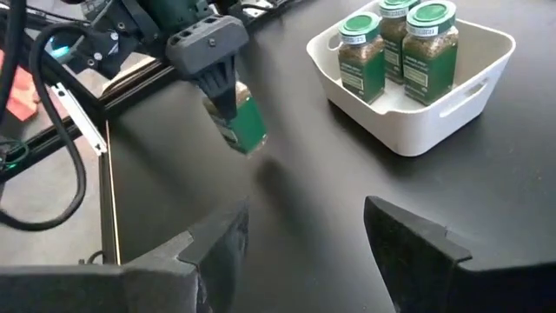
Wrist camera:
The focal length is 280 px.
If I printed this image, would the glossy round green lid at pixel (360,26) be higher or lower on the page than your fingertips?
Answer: The glossy round green lid at pixel (360,26) is higher in the image.
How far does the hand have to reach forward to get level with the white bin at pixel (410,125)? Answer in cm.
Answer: It's 17.0 centimeters.
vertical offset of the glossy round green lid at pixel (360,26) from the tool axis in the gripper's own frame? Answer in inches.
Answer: Move the gripper 3.3 inches up.
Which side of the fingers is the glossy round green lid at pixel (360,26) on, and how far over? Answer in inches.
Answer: Roughly 3.1 inches right.
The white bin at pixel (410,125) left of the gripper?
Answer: no
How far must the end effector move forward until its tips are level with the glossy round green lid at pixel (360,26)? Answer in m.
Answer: 0.248 meters forward.
